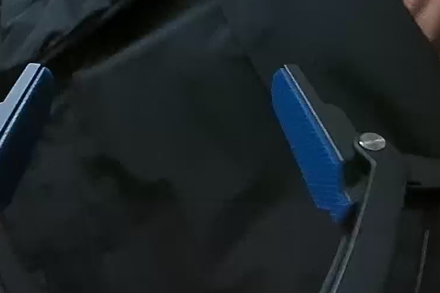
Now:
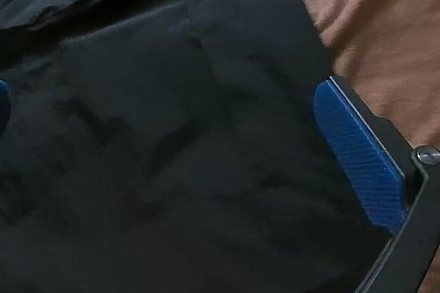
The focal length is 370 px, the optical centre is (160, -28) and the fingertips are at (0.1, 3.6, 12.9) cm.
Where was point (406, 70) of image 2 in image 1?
out of view
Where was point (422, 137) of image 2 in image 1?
out of view
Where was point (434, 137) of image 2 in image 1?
out of view
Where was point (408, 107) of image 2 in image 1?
out of view
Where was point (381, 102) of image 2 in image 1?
out of view
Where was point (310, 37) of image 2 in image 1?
[404, 27]
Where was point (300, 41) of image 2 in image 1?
[389, 37]
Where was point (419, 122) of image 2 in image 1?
out of view
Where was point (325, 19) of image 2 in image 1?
out of view
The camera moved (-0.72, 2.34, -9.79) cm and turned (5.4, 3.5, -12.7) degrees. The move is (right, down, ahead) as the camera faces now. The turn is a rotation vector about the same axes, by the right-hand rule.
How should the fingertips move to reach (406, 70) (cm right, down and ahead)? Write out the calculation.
Match in image 1: out of view, so can't triangulate
Estimated depth ≈ 21.3 cm
Right of the camera ≈ 17.5 cm
Down from the camera ≈ 6.9 cm
Offset = (right, down, depth) − fingertips = (17.5, 6.9, 21.3) − (0.1, 3.6, 12.9) = (17.4, 3.3, 8.4) cm
Is that point where the fingertips would close? no
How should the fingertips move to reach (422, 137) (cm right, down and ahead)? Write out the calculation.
Match in image 1: out of view, so can't triangulate
Estimated depth ≈ 17.8 cm
Right of the camera ≈ 17.2 cm
Down from the camera ≈ 10.8 cm
Offset = (right, down, depth) − fingertips = (17.2, 10.8, 17.8) − (0.1, 3.6, 12.9) = (17.1, 7.2, 4.9) cm
Is that point where the fingertips would close? no
